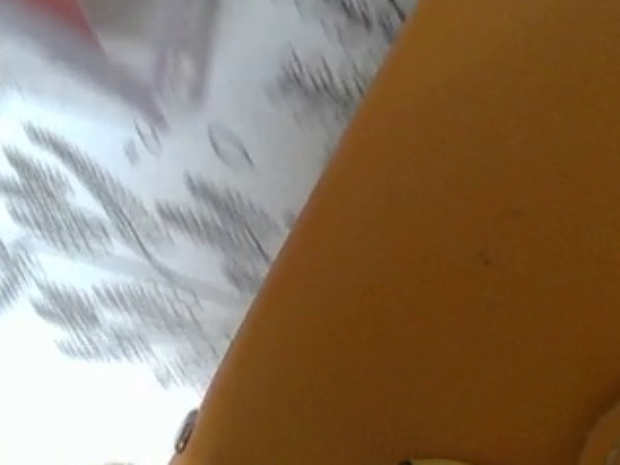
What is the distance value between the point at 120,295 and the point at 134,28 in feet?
0.13

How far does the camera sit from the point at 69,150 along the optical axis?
11.5 cm

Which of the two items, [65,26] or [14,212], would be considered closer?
[65,26]

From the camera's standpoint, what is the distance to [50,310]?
0.404 feet

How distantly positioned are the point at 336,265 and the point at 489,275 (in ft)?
0.06

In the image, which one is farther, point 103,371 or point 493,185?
point 103,371

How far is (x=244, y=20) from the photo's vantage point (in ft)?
0.33

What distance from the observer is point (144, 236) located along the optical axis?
0.11m

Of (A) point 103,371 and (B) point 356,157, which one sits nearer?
(B) point 356,157

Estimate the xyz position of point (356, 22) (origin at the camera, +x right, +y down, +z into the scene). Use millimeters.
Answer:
(6, -27, 97)

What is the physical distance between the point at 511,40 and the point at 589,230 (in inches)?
0.83

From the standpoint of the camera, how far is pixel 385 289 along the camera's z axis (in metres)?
0.09

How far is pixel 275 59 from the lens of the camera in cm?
10.2

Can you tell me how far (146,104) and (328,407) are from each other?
1.98 inches

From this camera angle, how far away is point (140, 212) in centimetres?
11.4

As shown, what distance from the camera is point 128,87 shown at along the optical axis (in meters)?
0.11

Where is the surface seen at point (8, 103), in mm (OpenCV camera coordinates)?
(-47, -20, 116)

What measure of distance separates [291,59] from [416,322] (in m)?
0.04

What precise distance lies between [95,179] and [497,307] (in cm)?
6.3

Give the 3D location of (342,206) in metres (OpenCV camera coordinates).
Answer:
(0.004, -0.003, 0.087)

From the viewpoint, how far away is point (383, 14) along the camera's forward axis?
0.316ft
